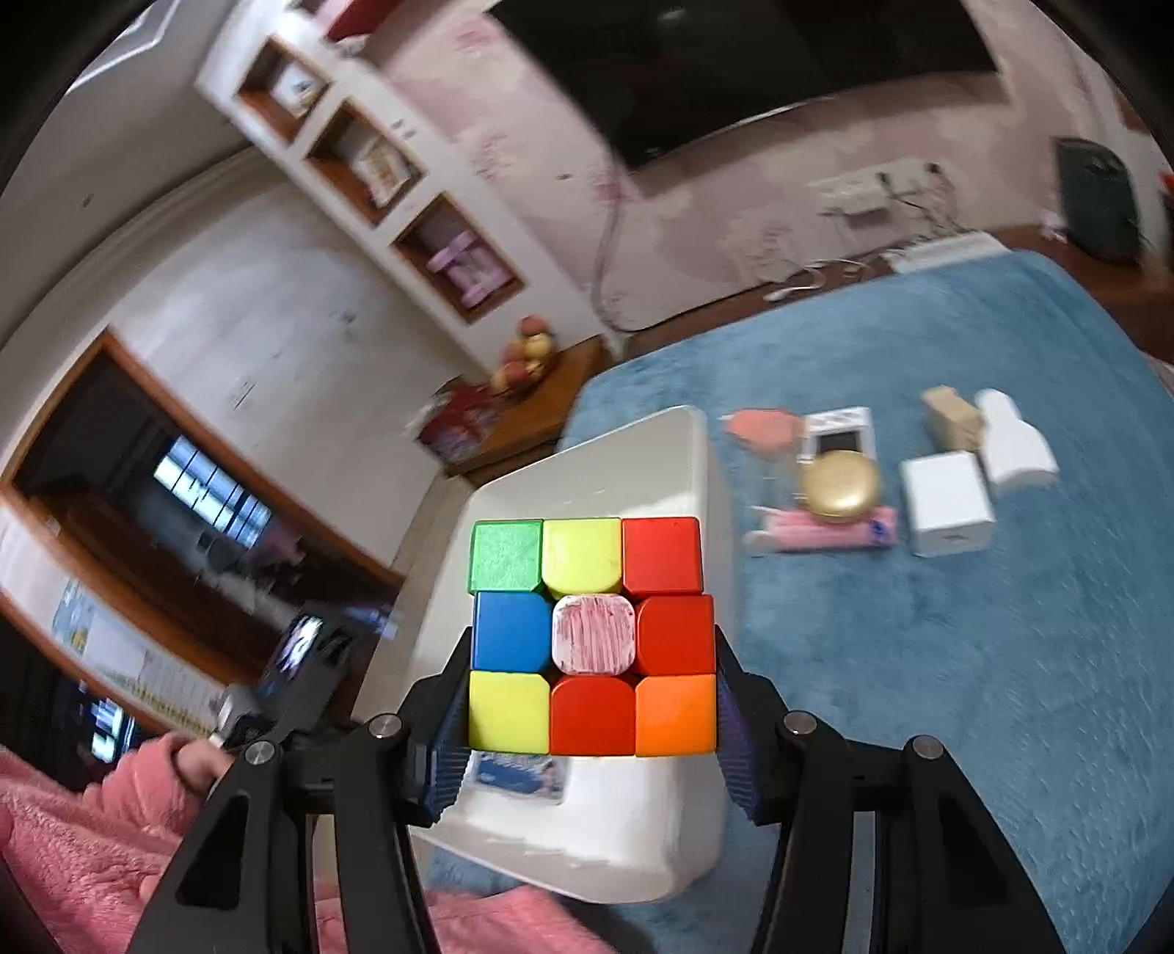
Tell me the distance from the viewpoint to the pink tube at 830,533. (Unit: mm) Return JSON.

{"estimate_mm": 256}

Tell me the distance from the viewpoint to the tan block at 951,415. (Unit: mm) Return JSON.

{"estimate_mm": 212}

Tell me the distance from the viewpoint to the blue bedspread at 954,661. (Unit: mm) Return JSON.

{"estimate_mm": 179}

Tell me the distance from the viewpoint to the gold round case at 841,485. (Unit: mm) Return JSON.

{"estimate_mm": 250}

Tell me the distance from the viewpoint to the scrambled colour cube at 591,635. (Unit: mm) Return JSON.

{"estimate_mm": 95}

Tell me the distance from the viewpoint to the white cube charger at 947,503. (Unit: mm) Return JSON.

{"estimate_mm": 203}

